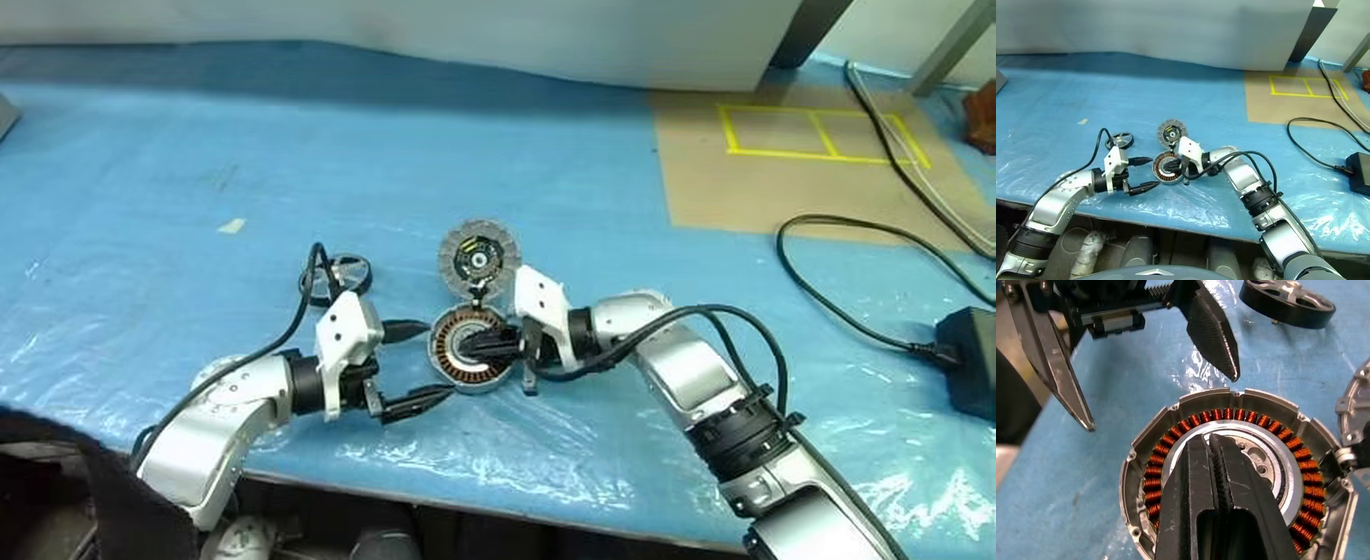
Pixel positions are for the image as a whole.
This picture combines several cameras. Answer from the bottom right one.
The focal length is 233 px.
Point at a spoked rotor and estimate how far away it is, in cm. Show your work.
Location: (1285, 301)
Endpoints: (1240, 289), (1332, 313)
Apparent span = √((1332 - 1240)² + (313 - 289)²) = 95 px
Real span ≈ 8.2 cm
Distance = focal length · real span / apparent span = 233 · 8.2 / 95 = 20.1 cm
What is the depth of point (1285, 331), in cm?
22.3
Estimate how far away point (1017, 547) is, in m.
0.124
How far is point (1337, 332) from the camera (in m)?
0.215
